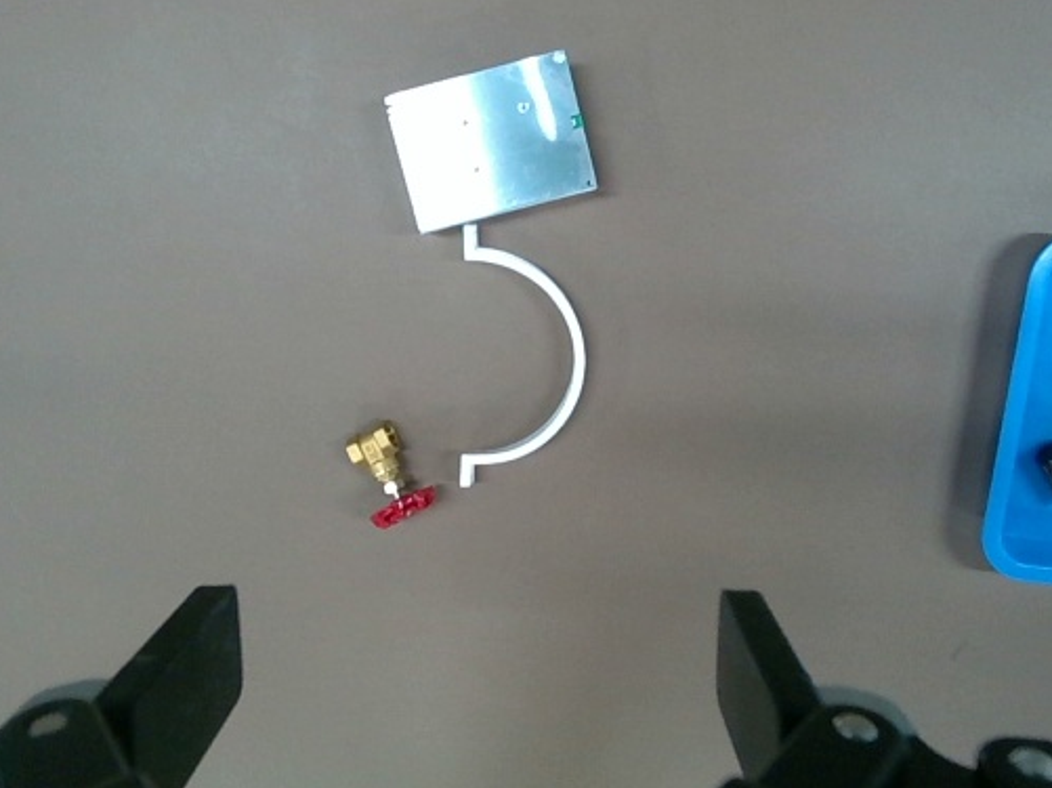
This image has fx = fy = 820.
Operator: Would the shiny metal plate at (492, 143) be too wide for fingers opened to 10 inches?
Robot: No
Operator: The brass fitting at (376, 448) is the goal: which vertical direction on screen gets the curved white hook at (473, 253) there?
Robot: down
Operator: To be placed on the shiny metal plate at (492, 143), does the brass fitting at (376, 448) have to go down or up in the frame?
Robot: up
